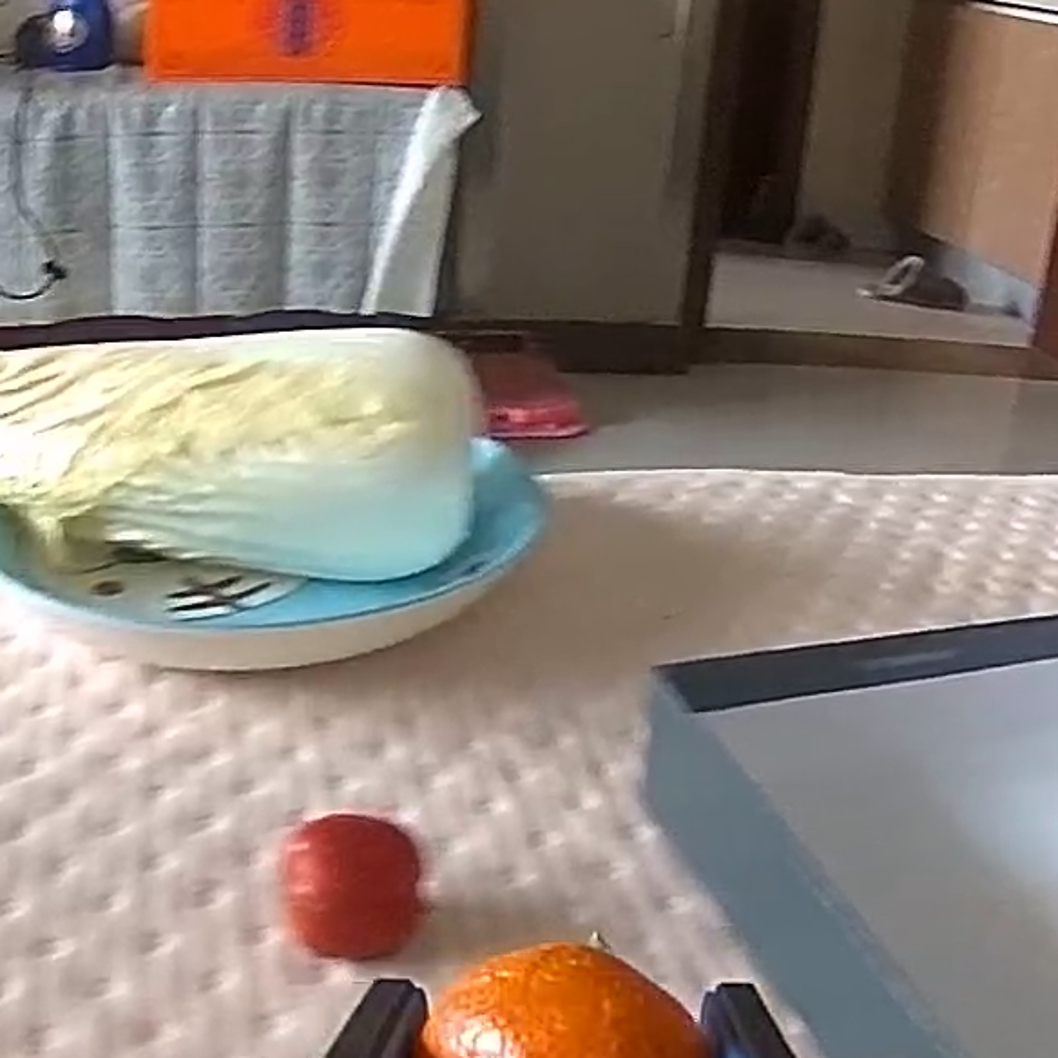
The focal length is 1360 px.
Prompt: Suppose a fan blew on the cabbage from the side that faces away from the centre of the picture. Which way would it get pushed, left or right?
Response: right

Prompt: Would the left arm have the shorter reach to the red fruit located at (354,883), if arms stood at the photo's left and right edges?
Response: yes

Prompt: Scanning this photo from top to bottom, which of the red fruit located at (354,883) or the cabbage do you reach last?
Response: the red fruit

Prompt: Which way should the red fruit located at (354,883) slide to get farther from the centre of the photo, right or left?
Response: left

